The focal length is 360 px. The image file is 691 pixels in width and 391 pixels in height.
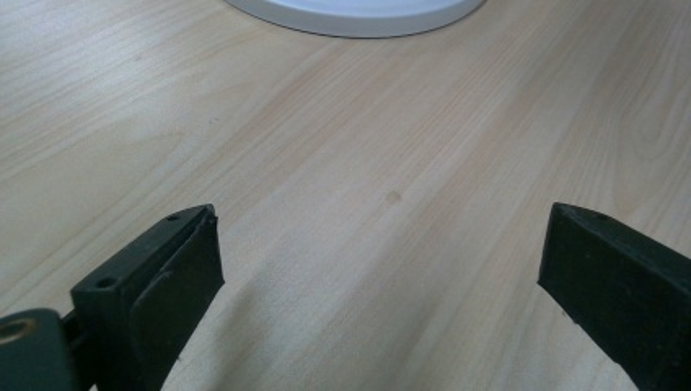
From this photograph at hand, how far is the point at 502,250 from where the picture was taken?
0.140m

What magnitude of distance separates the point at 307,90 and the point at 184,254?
0.385 ft

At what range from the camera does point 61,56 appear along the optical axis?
17.0 cm

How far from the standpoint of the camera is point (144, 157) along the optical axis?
147 millimetres

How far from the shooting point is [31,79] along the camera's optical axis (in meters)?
0.162

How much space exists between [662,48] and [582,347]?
20.8cm

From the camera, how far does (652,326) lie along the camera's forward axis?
63 mm

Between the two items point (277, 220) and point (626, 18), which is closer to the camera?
point (277, 220)

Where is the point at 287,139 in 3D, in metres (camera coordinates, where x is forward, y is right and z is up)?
(0.156, -0.026, 0.025)

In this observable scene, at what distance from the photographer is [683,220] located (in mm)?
156

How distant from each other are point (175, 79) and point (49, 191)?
2.82 inches

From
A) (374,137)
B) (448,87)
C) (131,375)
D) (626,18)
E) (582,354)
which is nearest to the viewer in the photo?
(131,375)

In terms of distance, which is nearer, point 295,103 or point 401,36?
point 295,103

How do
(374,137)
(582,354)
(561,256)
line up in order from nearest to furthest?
(561,256) → (582,354) → (374,137)

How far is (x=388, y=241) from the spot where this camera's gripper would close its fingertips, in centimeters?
2.7

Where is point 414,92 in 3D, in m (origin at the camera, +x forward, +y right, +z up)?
(0.178, 0.035, 0.052)

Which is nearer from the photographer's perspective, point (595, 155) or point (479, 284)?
point (479, 284)

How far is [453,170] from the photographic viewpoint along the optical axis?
157 mm

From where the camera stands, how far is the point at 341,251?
13.4cm

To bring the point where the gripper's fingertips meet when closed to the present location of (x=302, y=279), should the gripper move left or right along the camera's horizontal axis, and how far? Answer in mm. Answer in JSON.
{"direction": "left", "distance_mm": 25}

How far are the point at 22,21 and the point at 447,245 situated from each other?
23.4 centimetres

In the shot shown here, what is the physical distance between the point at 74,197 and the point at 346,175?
4.20 inches

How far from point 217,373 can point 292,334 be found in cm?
2.5

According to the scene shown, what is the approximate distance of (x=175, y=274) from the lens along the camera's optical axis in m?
0.071

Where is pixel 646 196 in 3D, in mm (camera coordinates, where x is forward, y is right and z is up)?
(161, 138, 0)

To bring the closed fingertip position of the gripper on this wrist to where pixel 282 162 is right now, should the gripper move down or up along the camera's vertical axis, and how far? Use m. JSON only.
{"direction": "up", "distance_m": 0.022}

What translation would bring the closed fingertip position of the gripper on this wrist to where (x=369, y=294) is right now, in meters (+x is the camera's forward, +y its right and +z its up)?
(0.013, -0.001, -0.028)
